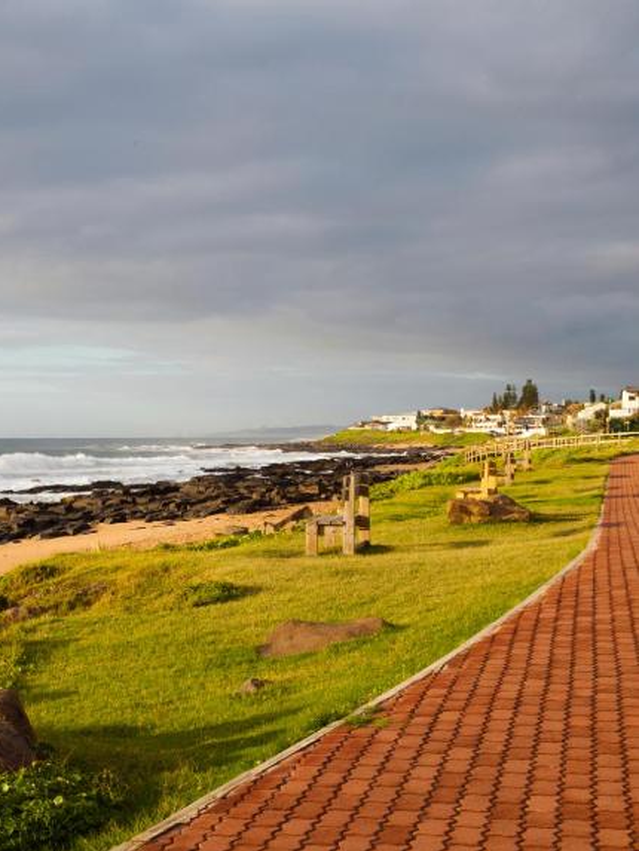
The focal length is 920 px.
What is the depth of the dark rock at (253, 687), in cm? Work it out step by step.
Edge pixels: (241, 686), (269, 686)
Actual span ≈ 33.5 cm
Apparent span = 269 - 241 = 28 px
Depth = focal length * actual span / apparent span = 920 * 33.5 / 28 = 1100.7 cm
